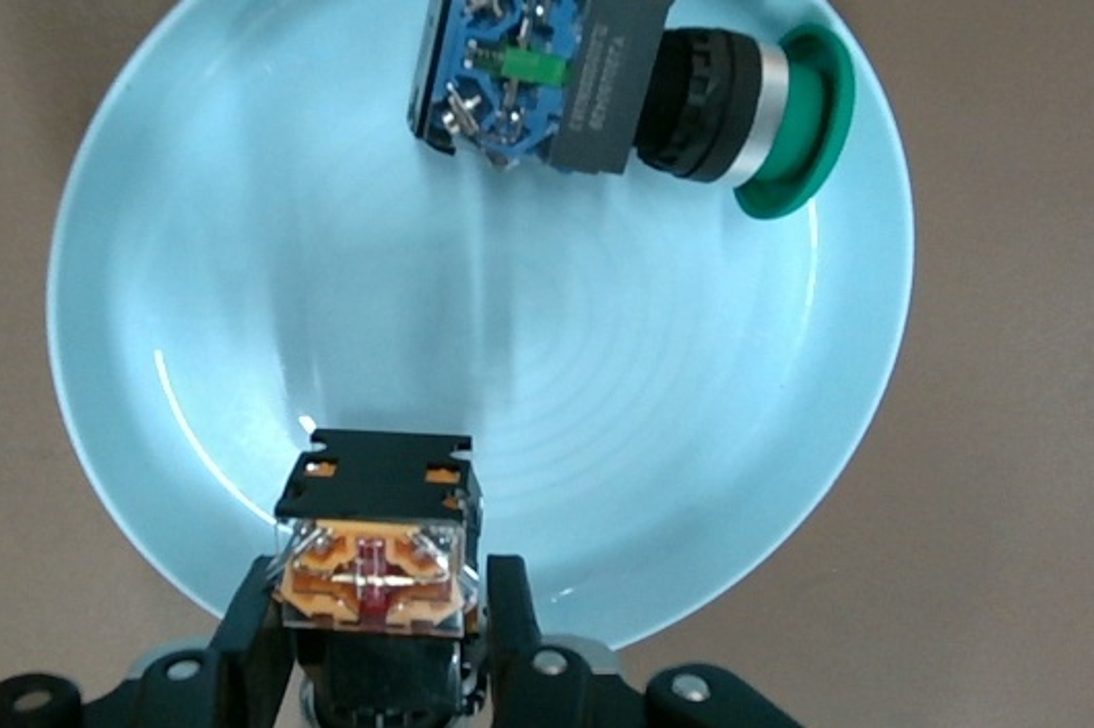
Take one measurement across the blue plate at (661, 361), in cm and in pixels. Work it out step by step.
Actual size ≈ 17.8 cm
Opposite edges: (60, 212), (910, 283)
Size in pixels = √((910 − 60)² + (283 − 212)²) = 853 px
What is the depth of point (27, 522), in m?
0.193
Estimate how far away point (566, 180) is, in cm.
17.7
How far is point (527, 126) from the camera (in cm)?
14.3
